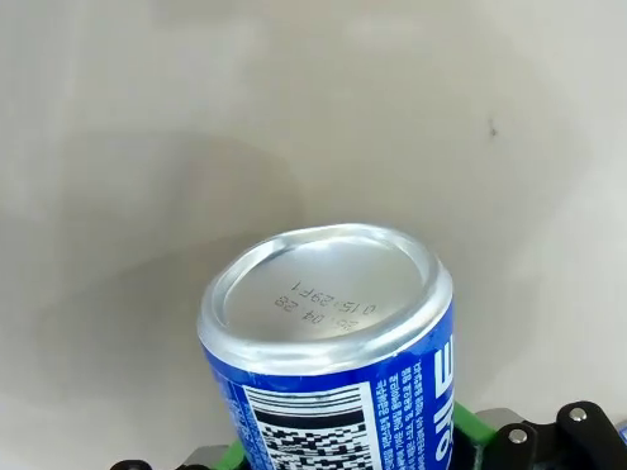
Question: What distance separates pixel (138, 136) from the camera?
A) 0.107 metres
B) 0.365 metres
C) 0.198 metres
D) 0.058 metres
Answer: A

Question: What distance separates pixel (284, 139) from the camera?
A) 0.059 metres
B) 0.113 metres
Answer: B

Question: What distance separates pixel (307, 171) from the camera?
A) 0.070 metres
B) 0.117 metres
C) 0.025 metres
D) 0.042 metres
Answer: B

